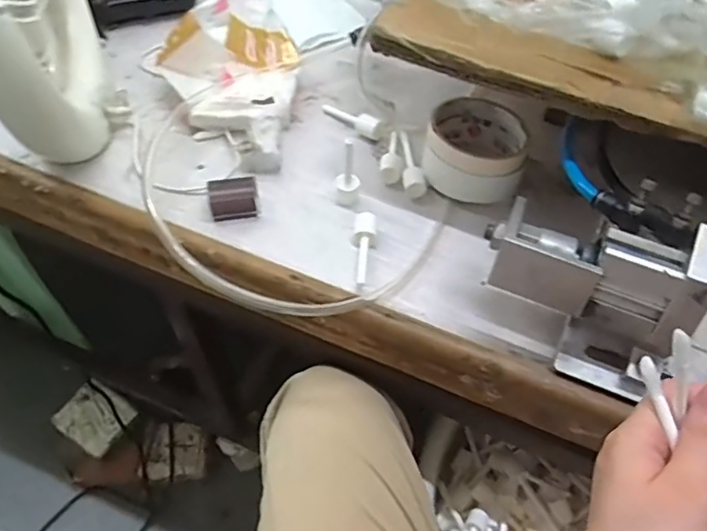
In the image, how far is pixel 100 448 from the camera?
38.31 inches

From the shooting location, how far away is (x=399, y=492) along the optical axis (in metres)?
0.390

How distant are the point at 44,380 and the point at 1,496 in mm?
235

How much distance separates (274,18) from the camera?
1.781ft

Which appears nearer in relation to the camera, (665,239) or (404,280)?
(665,239)

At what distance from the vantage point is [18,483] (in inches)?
40.96

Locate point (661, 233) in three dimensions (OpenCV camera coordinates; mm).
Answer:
(189, -20, 329)

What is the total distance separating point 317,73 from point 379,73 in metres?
0.064

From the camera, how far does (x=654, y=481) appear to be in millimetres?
232

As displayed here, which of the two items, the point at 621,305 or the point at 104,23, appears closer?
the point at 621,305

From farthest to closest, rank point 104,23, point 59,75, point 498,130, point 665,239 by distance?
point 104,23
point 498,130
point 59,75
point 665,239

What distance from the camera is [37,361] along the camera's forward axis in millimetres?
997

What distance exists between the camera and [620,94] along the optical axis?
34.1cm

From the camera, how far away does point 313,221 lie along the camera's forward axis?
1.488ft

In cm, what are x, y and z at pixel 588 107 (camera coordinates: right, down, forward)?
(14.9, -10.0, 34.1)

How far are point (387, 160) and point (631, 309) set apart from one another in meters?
0.235

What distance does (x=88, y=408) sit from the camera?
1011 mm

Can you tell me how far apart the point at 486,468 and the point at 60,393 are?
796 mm

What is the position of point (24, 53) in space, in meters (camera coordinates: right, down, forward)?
(-0.206, -0.133, 0.356)

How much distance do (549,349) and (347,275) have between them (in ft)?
0.518

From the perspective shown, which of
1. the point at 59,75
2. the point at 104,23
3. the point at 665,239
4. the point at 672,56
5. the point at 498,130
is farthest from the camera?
the point at 104,23

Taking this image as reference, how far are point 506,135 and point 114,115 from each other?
1.148 feet

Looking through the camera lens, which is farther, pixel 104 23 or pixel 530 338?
pixel 104 23
